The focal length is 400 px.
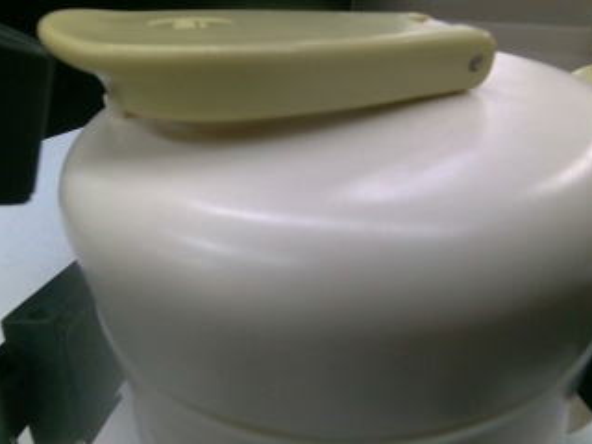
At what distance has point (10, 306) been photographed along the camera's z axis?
0.192 m

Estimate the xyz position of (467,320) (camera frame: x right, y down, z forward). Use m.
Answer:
(0.018, 0.011, 0.043)

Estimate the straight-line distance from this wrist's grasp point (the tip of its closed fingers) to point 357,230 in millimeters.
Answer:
69

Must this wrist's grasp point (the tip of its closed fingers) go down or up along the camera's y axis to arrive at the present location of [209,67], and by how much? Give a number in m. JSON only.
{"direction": "up", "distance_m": 0.026}

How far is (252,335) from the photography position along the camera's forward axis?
0.044 m

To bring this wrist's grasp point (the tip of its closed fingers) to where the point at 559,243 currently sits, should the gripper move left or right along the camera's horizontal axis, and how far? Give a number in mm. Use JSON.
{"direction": "right", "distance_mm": 20}

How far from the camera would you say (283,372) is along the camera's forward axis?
4.6cm

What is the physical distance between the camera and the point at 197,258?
0.145 feet

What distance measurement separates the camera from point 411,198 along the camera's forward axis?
0.046 metres

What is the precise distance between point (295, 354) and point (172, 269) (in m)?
0.016

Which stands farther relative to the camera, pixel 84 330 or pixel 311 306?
pixel 84 330

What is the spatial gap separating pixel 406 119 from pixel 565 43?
1312 millimetres

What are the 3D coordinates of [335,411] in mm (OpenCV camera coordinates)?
(5, 23, 48)

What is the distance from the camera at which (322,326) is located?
0.138 ft

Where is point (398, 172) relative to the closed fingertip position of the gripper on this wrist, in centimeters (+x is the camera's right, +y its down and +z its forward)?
(0.4, -1.2, -6.3)

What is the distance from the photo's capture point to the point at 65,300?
2.50 inches

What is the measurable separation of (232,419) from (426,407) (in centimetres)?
2.5

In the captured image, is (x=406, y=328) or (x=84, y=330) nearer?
(x=406, y=328)

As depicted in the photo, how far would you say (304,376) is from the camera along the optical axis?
45mm

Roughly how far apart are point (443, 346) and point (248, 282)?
0.87 inches

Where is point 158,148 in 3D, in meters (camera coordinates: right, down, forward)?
(-0.019, -0.010, 0.057)

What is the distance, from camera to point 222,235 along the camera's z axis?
4.4 centimetres

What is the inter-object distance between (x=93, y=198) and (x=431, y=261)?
1.67 inches
